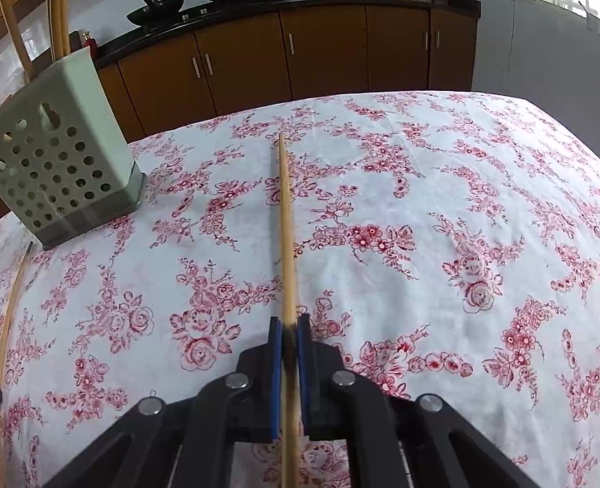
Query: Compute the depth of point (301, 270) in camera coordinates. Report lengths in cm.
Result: 15 cm.
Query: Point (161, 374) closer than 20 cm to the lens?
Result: Yes.
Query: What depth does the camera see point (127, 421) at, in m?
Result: 0.05 m.
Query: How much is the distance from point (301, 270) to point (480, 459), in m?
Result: 0.12 m.
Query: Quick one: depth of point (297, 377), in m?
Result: 0.11 m.
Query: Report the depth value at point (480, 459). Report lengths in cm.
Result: 4 cm.
